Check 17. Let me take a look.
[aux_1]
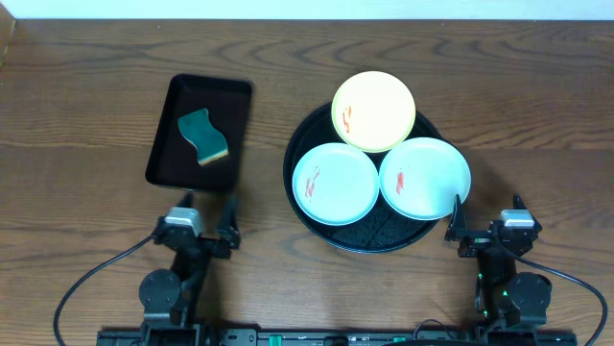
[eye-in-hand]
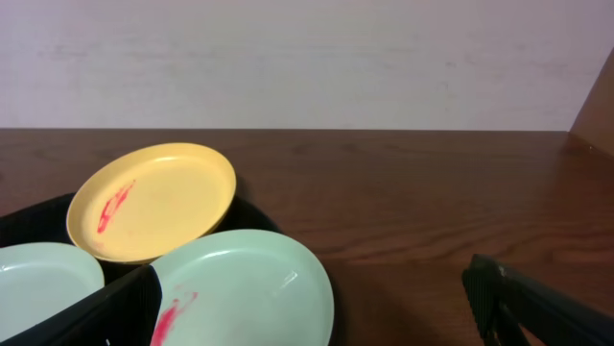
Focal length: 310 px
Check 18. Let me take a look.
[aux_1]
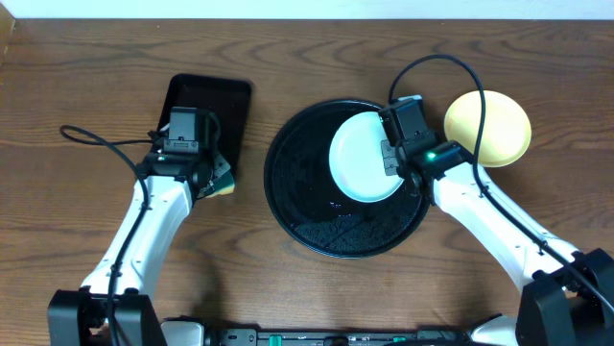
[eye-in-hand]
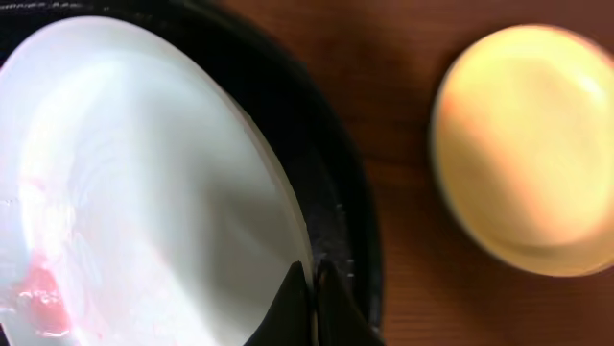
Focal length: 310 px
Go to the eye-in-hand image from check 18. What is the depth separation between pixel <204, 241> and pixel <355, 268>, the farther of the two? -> 3.0 inches
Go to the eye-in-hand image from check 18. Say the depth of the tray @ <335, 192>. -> 8.3 inches
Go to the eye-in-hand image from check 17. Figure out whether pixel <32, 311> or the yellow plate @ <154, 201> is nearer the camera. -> pixel <32, 311>
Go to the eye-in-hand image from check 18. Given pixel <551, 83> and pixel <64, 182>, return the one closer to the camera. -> pixel <64, 182>
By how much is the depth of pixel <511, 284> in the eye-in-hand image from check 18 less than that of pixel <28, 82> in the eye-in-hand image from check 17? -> 13.0 inches
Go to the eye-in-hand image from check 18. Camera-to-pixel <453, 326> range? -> 8.7 inches
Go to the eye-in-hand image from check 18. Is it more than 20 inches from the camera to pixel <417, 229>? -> no
